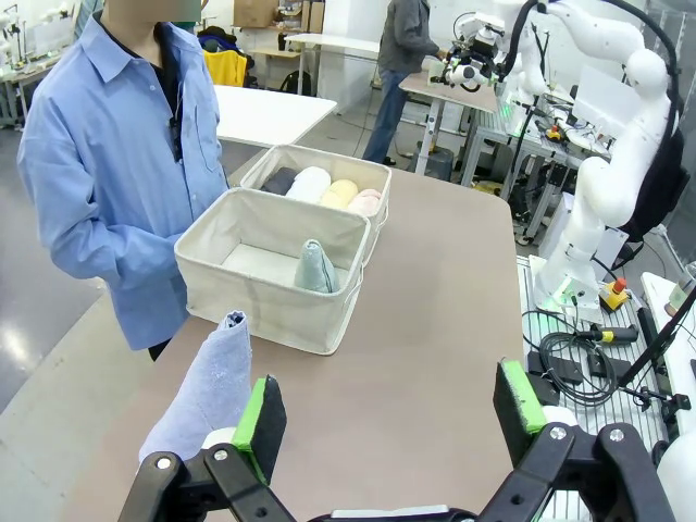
Q: Which of point (578,140) and the grey-green cone at pixel (317,268) is at the front, depth-wise?
A: The grey-green cone at pixel (317,268)
Q: Which of point (671,190) and point (558,297) is at the front, depth-wise?
A: Point (558,297)
Q: Which of point (90,73) and point (75,246) is at the front, depth-wise?
A: Point (90,73)
Q: Which of point (429,498) and point (299,206) is at the front, depth-wise?
A: Point (429,498)
Q: If you measured straight from the grey-green cone at pixel (317,268) to point (671,190) with a ruler, what would you get in cm?
A: 221 centimeters
